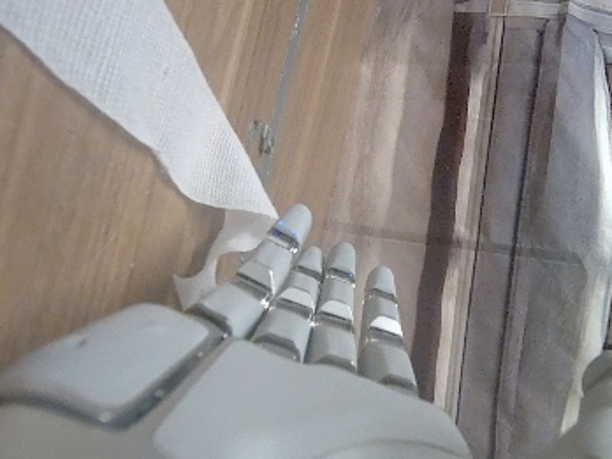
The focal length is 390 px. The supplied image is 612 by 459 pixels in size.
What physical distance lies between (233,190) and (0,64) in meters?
0.107

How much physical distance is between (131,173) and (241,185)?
0.059 m

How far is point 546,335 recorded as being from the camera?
45.3 centimetres

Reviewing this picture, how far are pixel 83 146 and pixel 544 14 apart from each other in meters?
0.588

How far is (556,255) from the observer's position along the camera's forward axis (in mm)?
458

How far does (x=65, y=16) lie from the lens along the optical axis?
0.131 meters

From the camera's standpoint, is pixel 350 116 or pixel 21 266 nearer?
pixel 21 266

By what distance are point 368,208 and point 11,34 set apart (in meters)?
0.459

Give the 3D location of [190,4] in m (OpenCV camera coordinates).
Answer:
(-0.047, -0.088, 0.188)

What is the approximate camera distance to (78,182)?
146 millimetres

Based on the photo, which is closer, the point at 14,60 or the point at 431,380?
the point at 14,60

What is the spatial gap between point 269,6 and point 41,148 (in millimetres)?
181

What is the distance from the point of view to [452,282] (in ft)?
1.639

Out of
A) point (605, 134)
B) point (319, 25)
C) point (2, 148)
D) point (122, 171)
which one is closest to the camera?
point (2, 148)

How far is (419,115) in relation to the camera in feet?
1.807

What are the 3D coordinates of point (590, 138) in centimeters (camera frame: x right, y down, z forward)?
(36.9, -11.0, 46.9)

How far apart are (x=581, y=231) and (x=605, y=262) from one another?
4.7cm

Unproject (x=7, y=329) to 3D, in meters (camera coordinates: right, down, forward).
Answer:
(-0.087, 0.028, 0.129)

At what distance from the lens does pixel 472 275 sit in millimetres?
493

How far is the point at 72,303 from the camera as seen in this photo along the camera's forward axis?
0.496 ft

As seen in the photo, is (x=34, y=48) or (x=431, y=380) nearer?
(x=34, y=48)

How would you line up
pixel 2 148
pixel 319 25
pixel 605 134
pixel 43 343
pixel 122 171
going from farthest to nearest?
pixel 605 134 > pixel 319 25 > pixel 122 171 > pixel 43 343 > pixel 2 148

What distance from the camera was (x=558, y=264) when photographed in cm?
45.6
